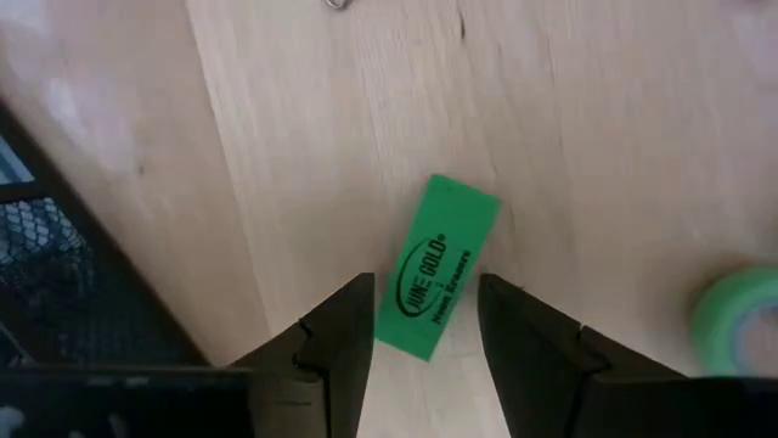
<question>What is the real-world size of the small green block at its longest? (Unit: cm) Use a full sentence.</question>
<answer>The maximum extent of the small green block is roughly 4.6 cm.</answer>
